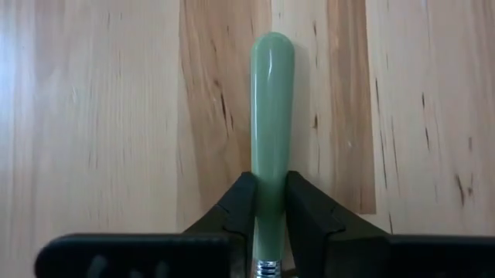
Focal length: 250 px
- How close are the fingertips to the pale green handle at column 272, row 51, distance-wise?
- Around 2.2 in
